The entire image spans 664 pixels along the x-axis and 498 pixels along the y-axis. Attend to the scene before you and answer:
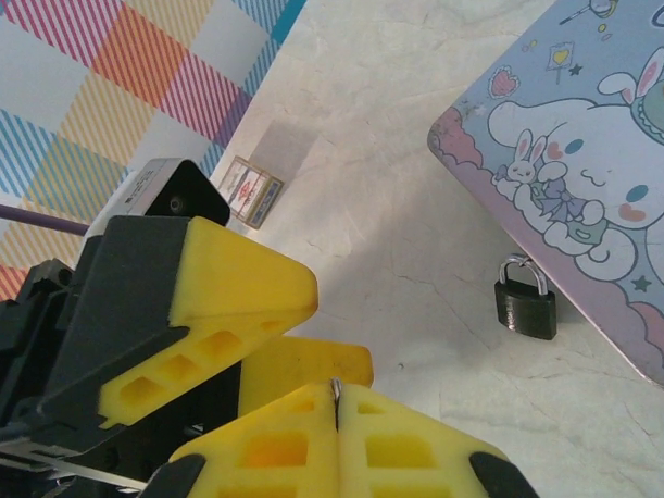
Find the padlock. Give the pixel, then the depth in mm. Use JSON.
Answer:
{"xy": [525, 306], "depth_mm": 228}

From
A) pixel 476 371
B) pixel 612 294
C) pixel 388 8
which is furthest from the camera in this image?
pixel 388 8

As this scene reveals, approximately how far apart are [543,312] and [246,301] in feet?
0.58

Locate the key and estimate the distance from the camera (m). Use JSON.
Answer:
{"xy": [335, 389], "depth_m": 0.086}

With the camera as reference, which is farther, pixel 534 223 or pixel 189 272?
pixel 534 223

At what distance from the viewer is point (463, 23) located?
357mm

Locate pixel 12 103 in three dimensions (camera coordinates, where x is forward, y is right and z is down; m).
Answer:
(0.468, -0.355, -0.161)

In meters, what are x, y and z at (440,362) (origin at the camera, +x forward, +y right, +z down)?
(0.276, 0.070, 0.074)

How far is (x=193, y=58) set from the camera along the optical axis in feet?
1.85

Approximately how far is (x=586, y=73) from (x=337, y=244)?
0.22m

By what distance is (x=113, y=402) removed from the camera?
0.11 m

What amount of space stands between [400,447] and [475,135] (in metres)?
0.19

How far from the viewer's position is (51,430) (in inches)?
4.02

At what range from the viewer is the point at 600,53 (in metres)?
0.19

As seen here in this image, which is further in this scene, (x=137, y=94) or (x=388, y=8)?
(x=137, y=94)

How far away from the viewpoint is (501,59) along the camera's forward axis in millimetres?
229

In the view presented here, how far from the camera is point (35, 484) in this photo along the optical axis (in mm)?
129

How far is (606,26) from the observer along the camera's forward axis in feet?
0.64

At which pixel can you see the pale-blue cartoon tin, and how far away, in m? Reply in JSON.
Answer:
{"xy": [596, 170], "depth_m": 0.181}

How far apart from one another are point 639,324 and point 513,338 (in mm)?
101
